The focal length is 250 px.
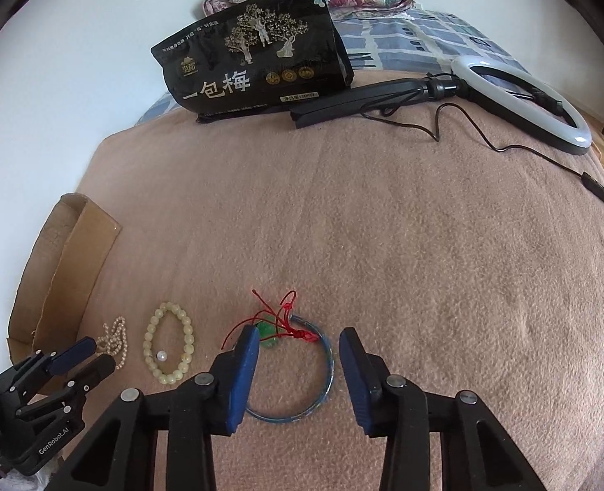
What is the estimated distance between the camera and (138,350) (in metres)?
0.172

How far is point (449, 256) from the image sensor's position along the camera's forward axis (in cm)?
15.2

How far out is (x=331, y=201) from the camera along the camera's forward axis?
0.649 feet

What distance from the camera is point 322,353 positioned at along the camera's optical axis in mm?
142

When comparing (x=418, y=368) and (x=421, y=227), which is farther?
(x=421, y=227)

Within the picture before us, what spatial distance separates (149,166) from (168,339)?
27.1cm

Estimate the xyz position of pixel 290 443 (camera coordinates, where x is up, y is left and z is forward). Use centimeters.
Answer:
(-11.7, 0.6, 11.7)

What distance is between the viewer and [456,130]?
0.688ft

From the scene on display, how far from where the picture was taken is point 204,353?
0.522 feet

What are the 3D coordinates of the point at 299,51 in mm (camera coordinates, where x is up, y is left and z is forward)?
(206, 1, 210)

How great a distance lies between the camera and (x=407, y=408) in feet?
0.189

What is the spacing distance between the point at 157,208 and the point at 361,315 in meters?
0.245

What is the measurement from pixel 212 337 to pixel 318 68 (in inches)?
10.75

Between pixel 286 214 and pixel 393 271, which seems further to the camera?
pixel 286 214

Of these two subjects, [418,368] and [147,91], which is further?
[147,91]

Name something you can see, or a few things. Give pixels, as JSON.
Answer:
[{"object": "dark bangle", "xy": [314, 391]}]

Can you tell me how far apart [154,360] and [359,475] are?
17.2 centimetres

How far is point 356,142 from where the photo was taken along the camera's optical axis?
22.7cm
